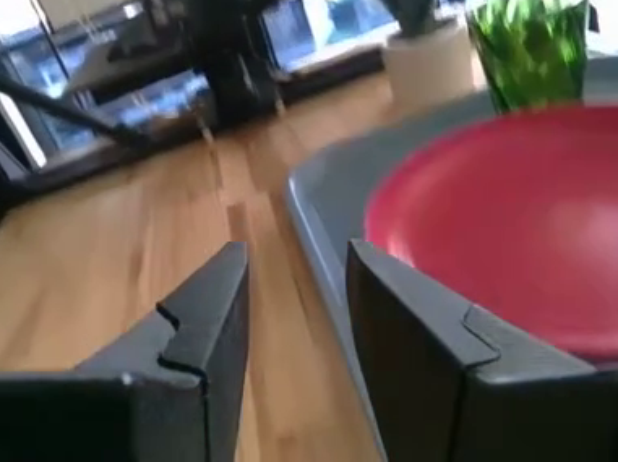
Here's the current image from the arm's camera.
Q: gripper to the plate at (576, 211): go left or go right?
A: Right
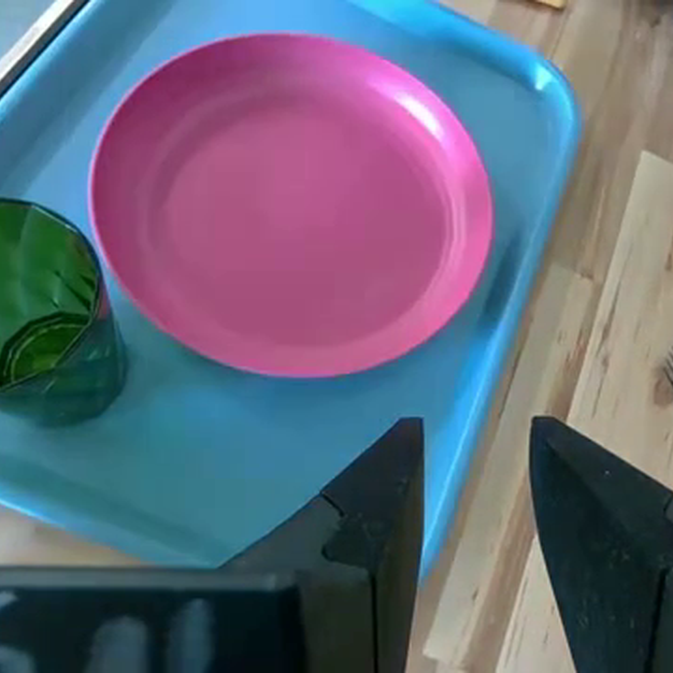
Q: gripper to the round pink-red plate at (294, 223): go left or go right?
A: Left
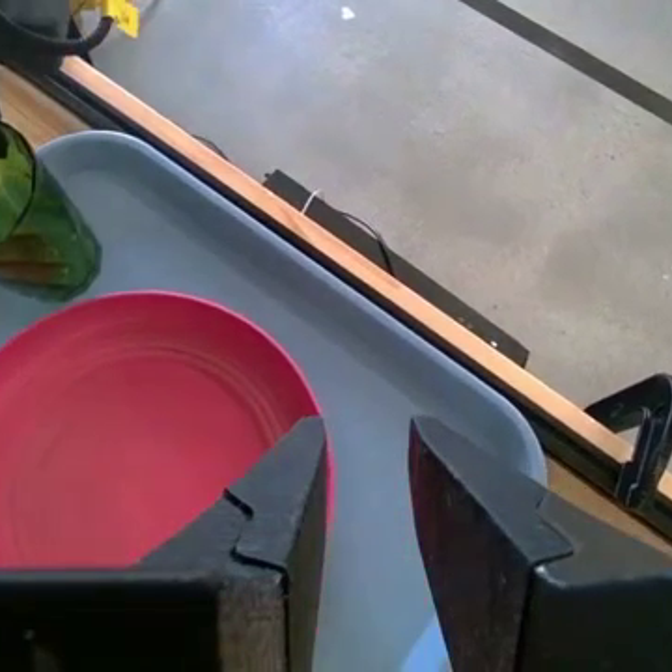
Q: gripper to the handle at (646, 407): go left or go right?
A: Right
